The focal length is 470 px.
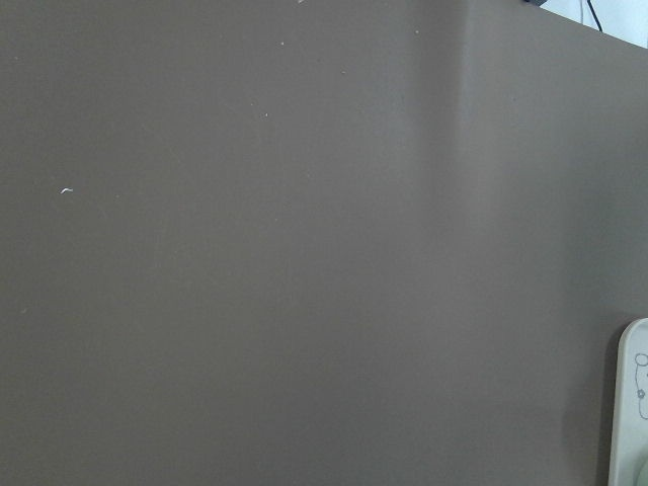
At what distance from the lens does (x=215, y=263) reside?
350mm

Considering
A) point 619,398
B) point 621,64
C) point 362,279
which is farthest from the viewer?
point 621,64

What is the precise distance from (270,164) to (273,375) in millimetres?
162

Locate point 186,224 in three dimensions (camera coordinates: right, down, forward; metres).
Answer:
(-0.101, -0.016, 0.346)

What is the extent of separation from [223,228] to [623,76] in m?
0.44

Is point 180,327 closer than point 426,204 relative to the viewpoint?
Yes

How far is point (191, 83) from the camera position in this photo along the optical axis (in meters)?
0.36

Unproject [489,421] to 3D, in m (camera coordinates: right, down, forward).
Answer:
(0.143, 0.153, 0.409)

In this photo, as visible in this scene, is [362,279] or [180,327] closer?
[180,327]

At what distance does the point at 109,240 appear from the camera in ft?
1.08

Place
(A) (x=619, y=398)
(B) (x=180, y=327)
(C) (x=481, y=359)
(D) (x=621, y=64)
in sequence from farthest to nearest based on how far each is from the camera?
(D) (x=621, y=64)
(A) (x=619, y=398)
(C) (x=481, y=359)
(B) (x=180, y=327)

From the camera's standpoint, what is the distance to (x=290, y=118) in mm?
377

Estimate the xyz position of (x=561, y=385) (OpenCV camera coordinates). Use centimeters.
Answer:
(21.9, 12.9, 43.5)

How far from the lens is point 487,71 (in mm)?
438

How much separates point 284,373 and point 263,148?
0.17m

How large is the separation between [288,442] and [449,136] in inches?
11.41

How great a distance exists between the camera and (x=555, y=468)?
0.42m

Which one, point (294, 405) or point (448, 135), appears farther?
point (448, 135)

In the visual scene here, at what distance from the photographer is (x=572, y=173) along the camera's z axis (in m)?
0.46

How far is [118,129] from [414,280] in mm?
258

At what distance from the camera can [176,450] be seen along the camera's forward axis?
13.03 inches

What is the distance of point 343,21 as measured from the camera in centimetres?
39.8

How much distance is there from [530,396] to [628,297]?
0.499ft
